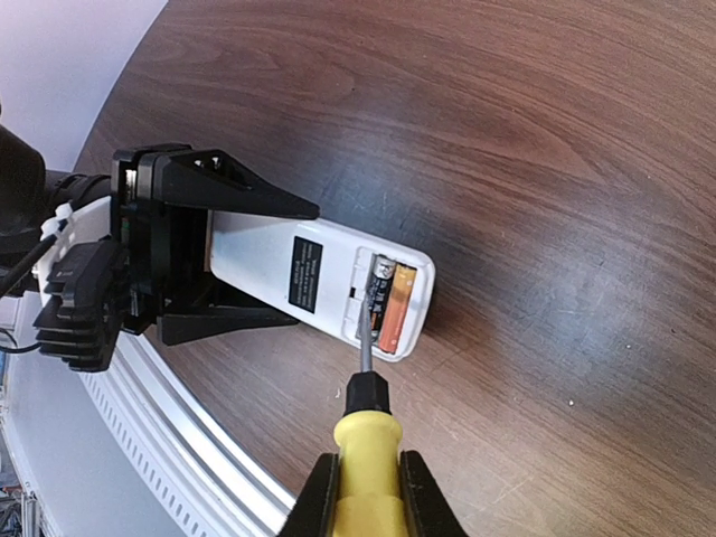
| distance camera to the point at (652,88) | 17.1 cm |
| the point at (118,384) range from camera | 31.8 cm |
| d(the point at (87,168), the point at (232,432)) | 43.2 cm |
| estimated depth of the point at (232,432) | 25.3 cm |
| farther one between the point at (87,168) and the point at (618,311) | The point at (87,168) |
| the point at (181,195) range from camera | 15.6 cm |
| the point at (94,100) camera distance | 44.1 cm |
